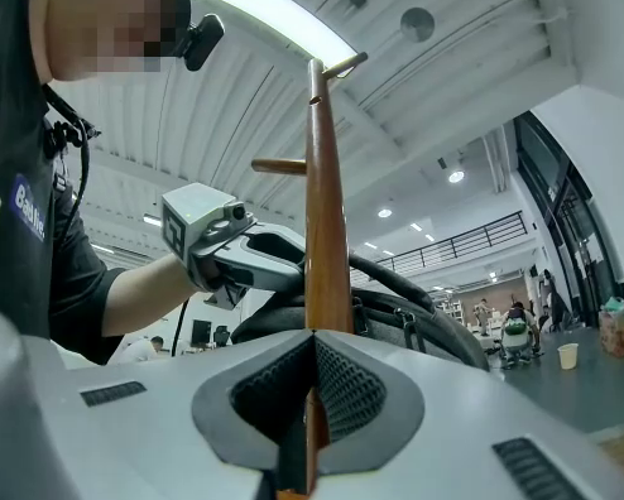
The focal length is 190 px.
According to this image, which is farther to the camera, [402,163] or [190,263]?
[402,163]

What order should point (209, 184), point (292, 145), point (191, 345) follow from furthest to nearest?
point (191, 345) > point (209, 184) > point (292, 145)

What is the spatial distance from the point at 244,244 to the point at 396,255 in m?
5.947

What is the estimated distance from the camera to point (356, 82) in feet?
3.773

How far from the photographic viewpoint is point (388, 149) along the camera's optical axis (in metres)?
1.613

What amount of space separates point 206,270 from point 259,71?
1.608 metres

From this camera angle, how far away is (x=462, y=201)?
4.577 metres

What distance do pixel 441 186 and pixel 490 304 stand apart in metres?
3.653

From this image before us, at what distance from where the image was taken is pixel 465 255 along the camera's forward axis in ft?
14.812

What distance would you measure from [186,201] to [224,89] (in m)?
1.640

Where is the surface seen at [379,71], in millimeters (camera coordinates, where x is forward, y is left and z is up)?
(1044, -497, 1329)

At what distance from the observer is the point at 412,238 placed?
16.870ft

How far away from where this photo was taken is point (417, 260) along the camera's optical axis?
5.407 metres

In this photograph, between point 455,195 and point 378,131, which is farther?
point 455,195

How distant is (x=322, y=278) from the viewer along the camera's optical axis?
128 millimetres

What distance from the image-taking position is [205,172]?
202.2cm

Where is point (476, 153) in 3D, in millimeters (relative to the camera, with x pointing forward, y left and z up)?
(3469, -4062, 2355)

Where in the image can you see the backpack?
[421, 316]
